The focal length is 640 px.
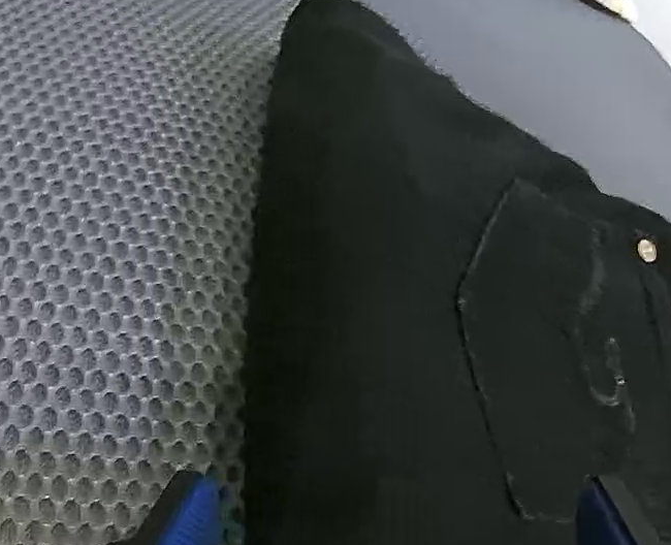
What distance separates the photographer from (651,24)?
2.582ft

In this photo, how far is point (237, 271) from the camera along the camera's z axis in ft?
0.621

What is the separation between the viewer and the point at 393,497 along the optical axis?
13.4 centimetres

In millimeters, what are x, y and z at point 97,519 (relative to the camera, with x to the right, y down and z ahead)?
(-56, 56, 132)

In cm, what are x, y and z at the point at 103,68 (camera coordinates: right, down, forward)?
(-8.0, -7.0, 20.0)

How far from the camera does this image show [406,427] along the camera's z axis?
0.477 feet

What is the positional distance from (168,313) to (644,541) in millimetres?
131

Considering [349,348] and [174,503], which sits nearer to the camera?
[174,503]

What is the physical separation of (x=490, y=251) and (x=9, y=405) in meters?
0.144

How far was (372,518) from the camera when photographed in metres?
0.131

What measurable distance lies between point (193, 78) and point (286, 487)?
150 millimetres

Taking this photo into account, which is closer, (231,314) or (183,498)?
(183,498)

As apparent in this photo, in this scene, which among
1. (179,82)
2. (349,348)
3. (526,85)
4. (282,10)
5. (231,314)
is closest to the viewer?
(349,348)

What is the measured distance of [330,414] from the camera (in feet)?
0.467

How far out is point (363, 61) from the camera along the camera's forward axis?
0.207m

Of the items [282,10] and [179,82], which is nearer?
[179,82]

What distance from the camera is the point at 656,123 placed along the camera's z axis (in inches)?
19.78

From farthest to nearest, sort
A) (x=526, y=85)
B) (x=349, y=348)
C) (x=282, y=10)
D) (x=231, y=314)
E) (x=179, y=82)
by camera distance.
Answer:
(x=526, y=85) → (x=282, y=10) → (x=179, y=82) → (x=231, y=314) → (x=349, y=348)

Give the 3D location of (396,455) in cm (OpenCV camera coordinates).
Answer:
(1.4, 4.2, 14.0)

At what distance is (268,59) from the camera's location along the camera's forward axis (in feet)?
0.811

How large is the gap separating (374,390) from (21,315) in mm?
90

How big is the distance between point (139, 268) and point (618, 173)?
1.085 ft

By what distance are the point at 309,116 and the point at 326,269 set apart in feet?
0.189
